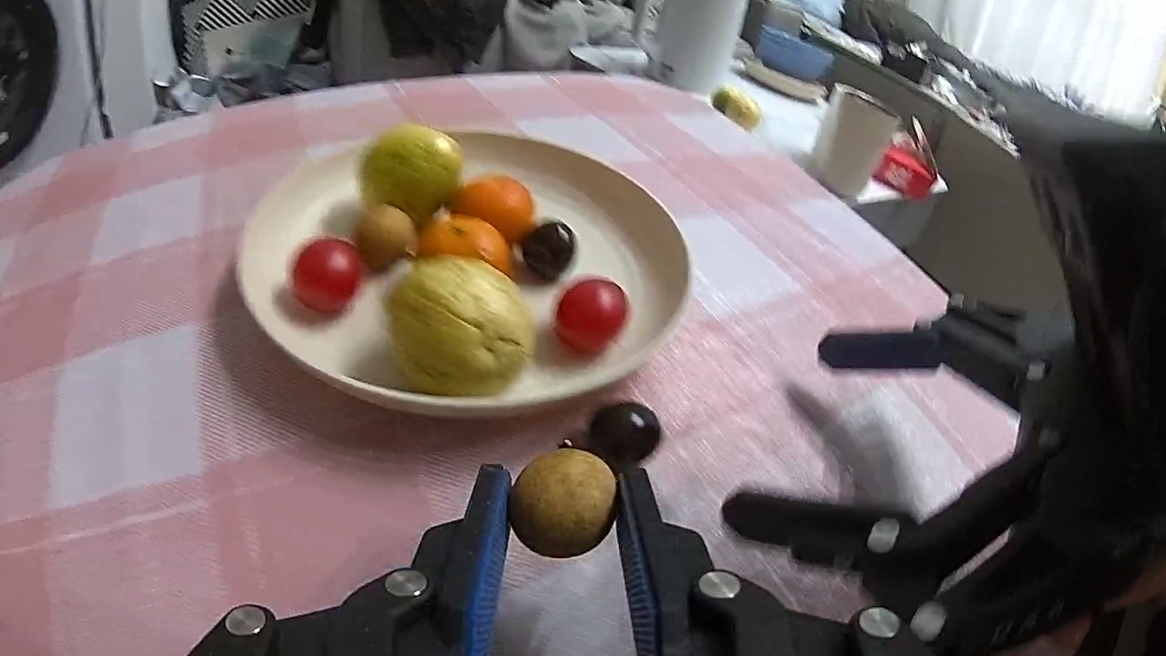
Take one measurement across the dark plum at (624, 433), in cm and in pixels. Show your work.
Physical size ≈ 2.2 cm
Edges: (597, 411), (651, 455)
Size in the image = √((651 − 597)² + (455 − 411)²) = 70 px
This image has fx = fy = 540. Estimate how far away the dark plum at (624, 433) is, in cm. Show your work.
Distance from the camera = focal length × physical size ÷ size in the image = 540 × 2.2 ÷ 70 = 17.0 cm
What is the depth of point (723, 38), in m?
0.802
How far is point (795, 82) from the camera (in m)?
1.011
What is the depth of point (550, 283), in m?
0.232
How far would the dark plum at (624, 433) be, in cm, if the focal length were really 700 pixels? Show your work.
Distance from the camera = focal length × physical size ÷ size in the image = 700 × 2.2 ÷ 70 = 22.0 cm
